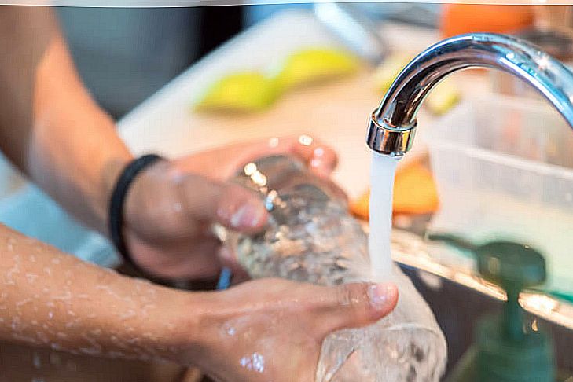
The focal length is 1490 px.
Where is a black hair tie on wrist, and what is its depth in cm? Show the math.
Position in the image: (120, 200)
Edges: (115, 246), (136, 158)
Size in pixels = sqrt((136 - 115)^2 + (246 - 158)^2) = 90 px
Actual size ≈ 5.8 cm
Distance = focal length * actual size / size in pixels = 1490 * 5.8 / 90 = 96.0 cm
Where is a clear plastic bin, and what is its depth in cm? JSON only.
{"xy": [533, 195], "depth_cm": 99.6}
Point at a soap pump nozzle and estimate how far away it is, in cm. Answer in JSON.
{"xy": [510, 332], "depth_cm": 90.8}
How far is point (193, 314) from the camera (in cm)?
77.5
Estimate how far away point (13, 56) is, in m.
1.00
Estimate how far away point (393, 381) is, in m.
0.78
